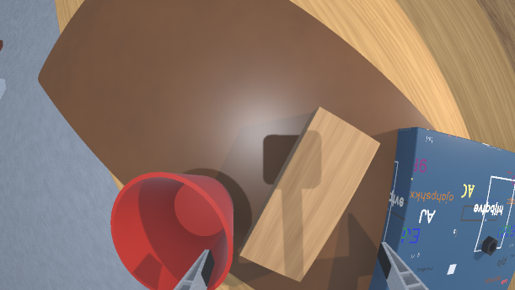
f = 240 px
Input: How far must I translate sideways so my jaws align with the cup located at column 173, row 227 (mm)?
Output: left: 110mm
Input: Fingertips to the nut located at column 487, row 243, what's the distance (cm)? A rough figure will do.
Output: ~23cm
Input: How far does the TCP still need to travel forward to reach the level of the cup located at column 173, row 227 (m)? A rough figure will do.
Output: ~0.06m
